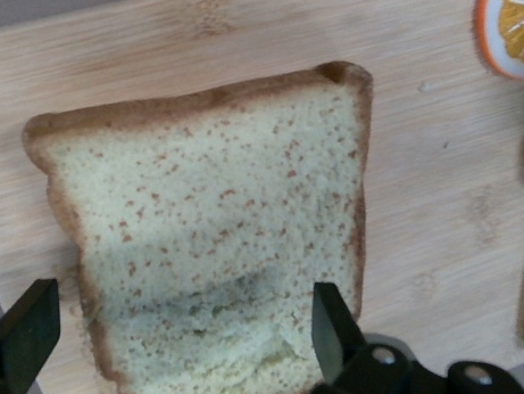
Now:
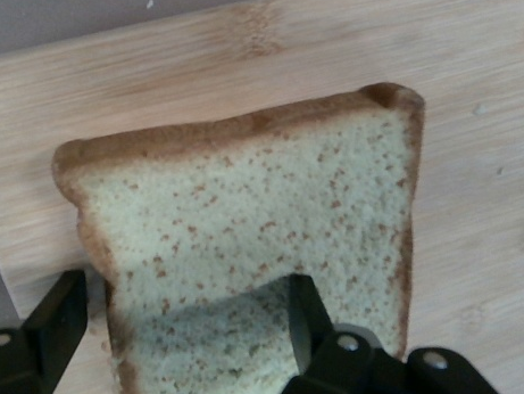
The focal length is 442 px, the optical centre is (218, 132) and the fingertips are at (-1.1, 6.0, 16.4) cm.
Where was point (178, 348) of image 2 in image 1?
[145, 309]
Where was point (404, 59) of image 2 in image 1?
[350, 39]
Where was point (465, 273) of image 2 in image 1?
[417, 242]
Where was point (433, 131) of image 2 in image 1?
[381, 107]
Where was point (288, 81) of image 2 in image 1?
[240, 59]
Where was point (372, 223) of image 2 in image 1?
[326, 192]
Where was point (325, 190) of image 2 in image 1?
[281, 160]
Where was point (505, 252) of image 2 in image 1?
[453, 222]
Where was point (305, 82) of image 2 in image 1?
[256, 60]
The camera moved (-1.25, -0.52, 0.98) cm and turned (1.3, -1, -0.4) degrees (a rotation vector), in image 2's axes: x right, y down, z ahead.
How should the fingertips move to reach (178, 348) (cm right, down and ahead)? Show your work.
Same point in image 1: (145, 309)
Lens distortion: small
Without the rotation = (145, 309) rotated by (-1.3, 1, 0.4) degrees = (151, 320)
Parallax in y = 320 - 348 = -28 px
Pixels from centre = 320 - 132 = 188 px
Depth = (focal length · move down - pixels from centre · move ahead) / parallax = (442 · (-0.52) - 188 · 0.98) / (-28) = (-229.84 - 184.24) / (-28) = -414.08 / (-28) = 14.8 cm
Right of the camera = (x - centre x) · depth / focal length = (178 - 218) · 14.8 / 442 = -1.3 cm
Down from the camera = (y - centre y) · depth / focal length = (348 - 132) · 14.8 / 442 = 7.2 cm
From the fingertips = (right, down, depth) - fingertips = (-1.3, 7.2, 14.8) - (-1.1, 6.0, 16.4) = (-0.2, 1.2, -1.6) cm
If I closed now, would that point be between the fingertips? maybe
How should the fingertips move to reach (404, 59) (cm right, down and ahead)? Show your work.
Same point in image 1: (350, 39)
Lens distortion: small
Without the rotation = (350, 39) rotated by (-1.3, 1, 0.4) degrees = (358, 50)
Parallax in x = 358 - 404 = -46 px
Pixels from centre = 358 - 218 = 140 px
Depth = (focal length · move right - pixels from centre · move ahead) / parallax = (442 · (-1.25) - 140 · 0.98) / (-46) = (-552.5 - 137.2) / (-46) = -689.7 / (-46) = 15.0 cm
Right of the camera = (x - centre x) · depth / focal length = (404 - 218) · 15.0 / 442 = 6.3 cm
Down from the camera = (y - centre y) · depth / focal length = (59 - 132) · 15.0 / 442 = -2.5 cm
From the fingertips = (right, down, depth) - fingertips = (6.3, -2.5, 15.0) - (-1.1, 6.0, 16.4) = (7.4, -8.5, -1.4) cm
If I closed now, would that point be between the fingertips? no
